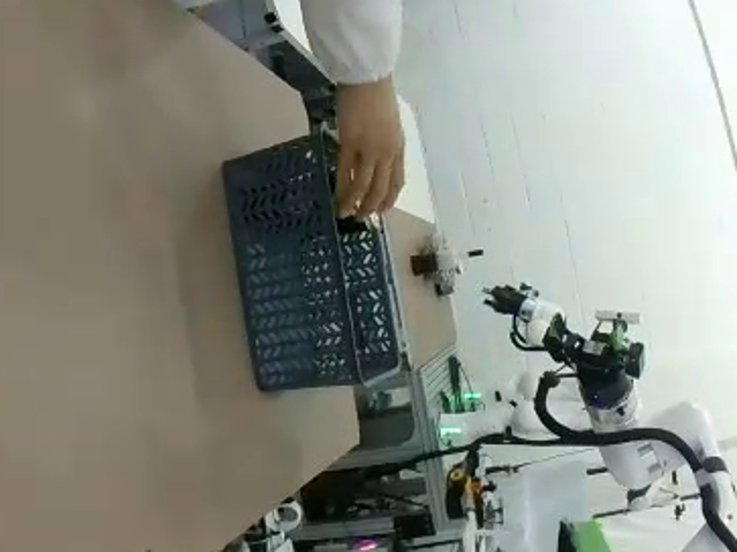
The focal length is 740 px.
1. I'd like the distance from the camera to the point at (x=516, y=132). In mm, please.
Looks like 4072 millimeters.
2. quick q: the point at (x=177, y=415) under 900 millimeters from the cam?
yes
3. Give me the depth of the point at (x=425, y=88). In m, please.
Maybe 4.207 meters.
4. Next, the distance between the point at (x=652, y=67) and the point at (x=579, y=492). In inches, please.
That's roughly 92.8 inches.
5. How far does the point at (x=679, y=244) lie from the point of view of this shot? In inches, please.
About 151.6 inches from the camera.
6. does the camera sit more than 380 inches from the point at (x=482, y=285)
no
